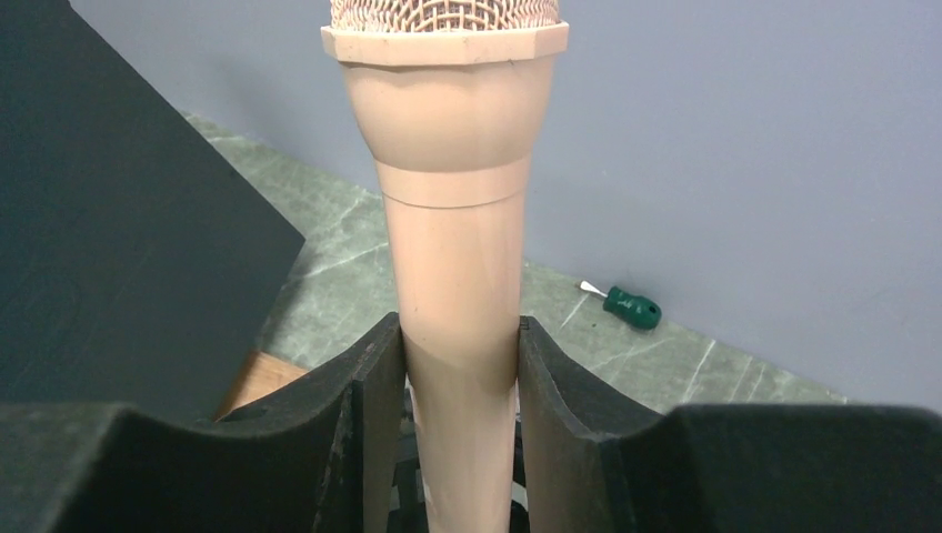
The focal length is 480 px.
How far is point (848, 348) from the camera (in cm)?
47.7
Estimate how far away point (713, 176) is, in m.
0.372
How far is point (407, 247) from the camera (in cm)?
11.0
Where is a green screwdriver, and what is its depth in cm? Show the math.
Position in the image: (632, 308)
Edge pixels: (579, 288), (658, 320)
Size in pixels = sqrt((658 - 579)^2 + (320 - 288)^2) = 85 px
Real size ≈ 9.1 cm
Distance = focal length * real size / size in pixels = 480 * 9.1 / 85 = 51.4 cm
